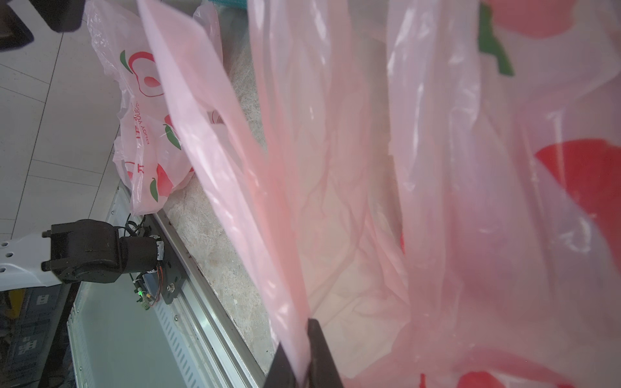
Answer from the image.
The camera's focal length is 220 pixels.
> Point [142, 305] is how far from the camera? In inches, please.
16.8 inches.
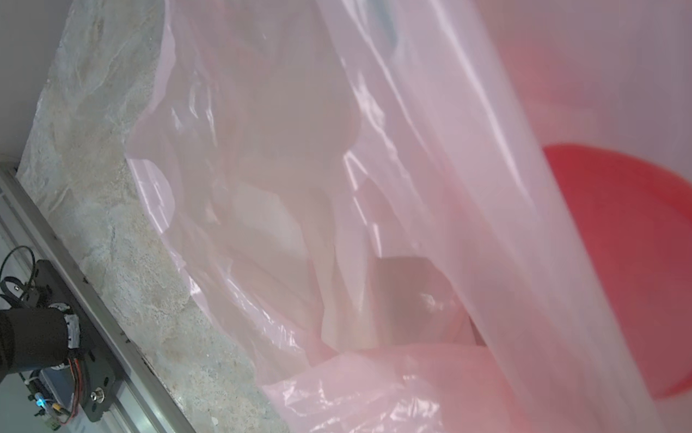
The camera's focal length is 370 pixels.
> Point [50, 22] is how far from the camera? In inches, please.
21.7 inches.
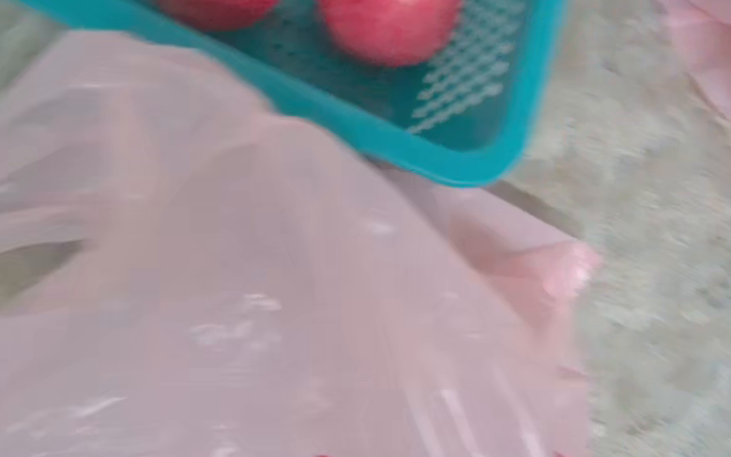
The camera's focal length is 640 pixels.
> Point [668, 352] is how far from the camera? In inches, please.
13.9 inches.
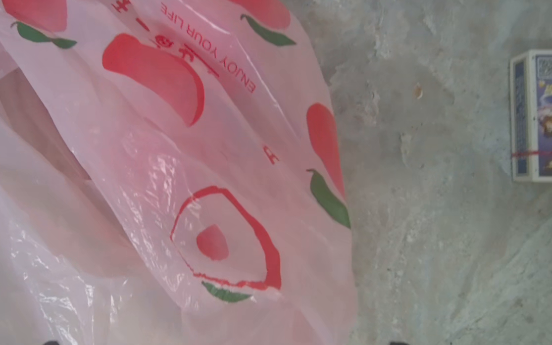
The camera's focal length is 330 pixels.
> Point [46, 28] is how far from the camera? In inches, please.
6.8 inches.
